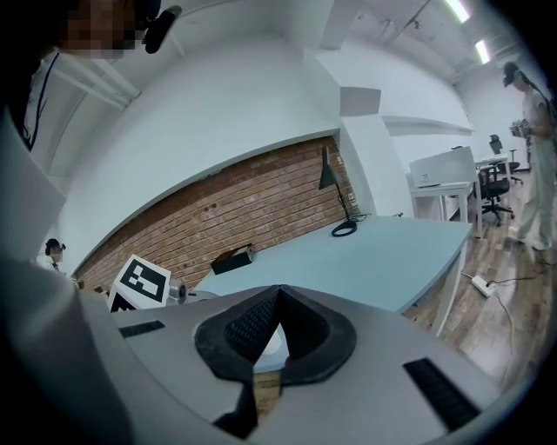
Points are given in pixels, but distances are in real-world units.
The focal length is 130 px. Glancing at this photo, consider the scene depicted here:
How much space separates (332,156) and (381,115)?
2.026ft

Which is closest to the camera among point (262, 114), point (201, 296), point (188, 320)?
point (188, 320)

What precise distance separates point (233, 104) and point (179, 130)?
0.460 meters

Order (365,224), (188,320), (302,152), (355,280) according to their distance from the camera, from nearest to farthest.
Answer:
(188,320) → (355,280) → (365,224) → (302,152)

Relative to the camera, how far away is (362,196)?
91.5 centimetres

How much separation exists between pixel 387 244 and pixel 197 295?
1.950ft

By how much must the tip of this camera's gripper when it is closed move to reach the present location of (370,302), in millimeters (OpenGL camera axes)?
(211, -131, -129)

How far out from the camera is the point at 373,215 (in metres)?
0.802

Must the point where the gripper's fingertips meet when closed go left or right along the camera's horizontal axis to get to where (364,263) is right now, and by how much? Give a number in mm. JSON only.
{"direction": "right", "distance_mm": 285}

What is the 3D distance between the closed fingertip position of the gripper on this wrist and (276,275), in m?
0.467

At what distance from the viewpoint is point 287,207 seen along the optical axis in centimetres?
97.8

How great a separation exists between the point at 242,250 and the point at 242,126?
856 mm

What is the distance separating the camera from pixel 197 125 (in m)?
0.754

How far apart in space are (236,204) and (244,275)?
533mm

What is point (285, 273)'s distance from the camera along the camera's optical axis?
20.64 inches

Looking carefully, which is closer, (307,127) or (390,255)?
(390,255)

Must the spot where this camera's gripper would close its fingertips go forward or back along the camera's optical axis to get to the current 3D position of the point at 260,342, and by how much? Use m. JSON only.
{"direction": "back", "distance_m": 0.034}

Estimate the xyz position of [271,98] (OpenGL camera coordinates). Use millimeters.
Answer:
(-67, 920, -774)

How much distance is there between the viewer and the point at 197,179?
0.868m

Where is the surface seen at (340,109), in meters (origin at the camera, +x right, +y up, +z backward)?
(0.426, 0.782, -0.711)

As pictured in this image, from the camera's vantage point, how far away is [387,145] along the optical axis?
2.567 feet

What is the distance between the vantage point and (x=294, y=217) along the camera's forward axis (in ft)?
3.236

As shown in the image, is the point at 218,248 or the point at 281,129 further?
the point at 218,248

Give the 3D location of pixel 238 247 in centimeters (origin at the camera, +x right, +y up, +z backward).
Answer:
(-32.4, -20.4, -97.7)

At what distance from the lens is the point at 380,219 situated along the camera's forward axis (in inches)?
26.48

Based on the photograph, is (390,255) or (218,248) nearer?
(390,255)

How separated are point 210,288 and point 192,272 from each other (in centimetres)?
54.6
